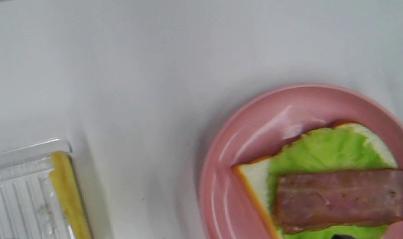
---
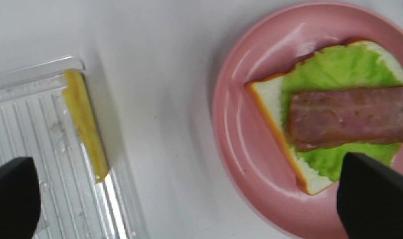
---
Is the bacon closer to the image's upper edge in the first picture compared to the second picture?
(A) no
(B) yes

A

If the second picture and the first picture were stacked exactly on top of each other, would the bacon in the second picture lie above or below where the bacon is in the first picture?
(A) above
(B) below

A

